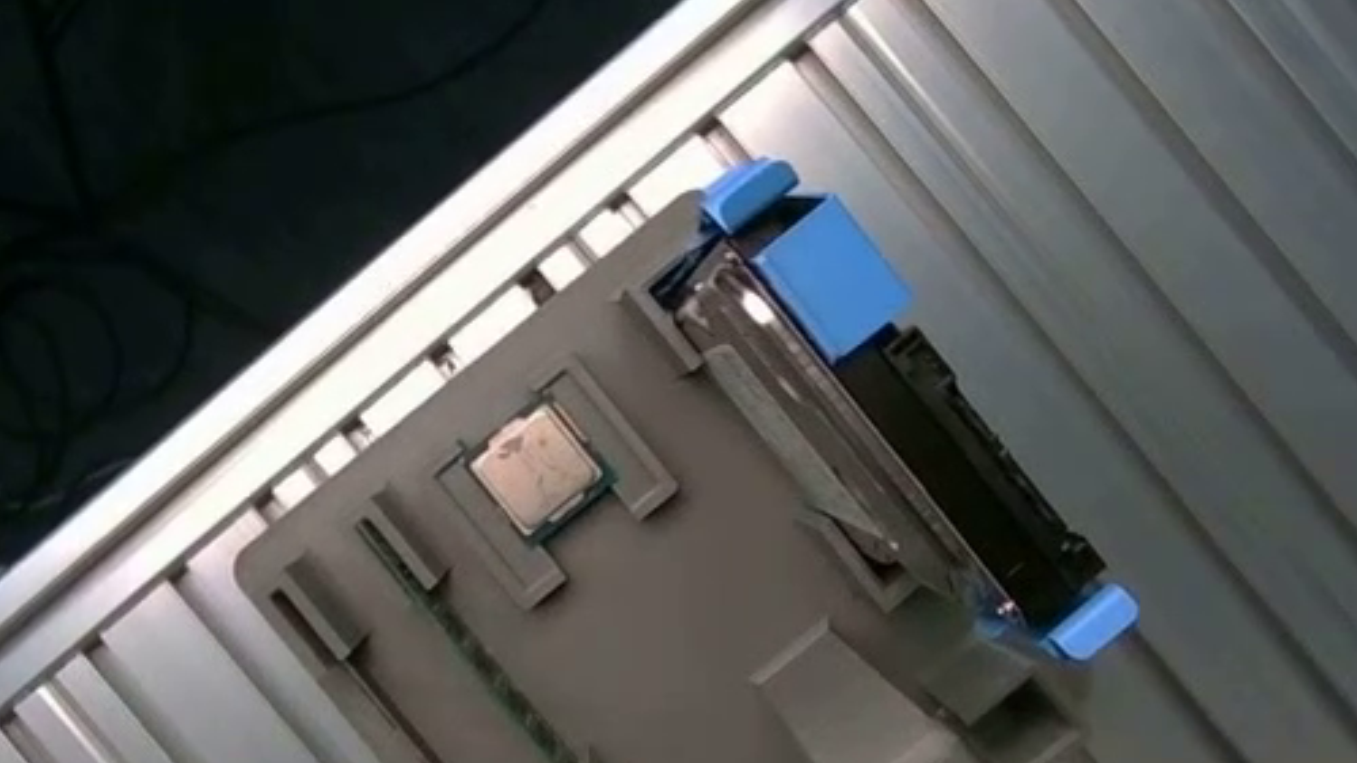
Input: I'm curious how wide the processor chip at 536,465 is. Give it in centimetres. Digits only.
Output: 3.3
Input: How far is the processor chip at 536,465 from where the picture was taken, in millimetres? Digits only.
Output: 347
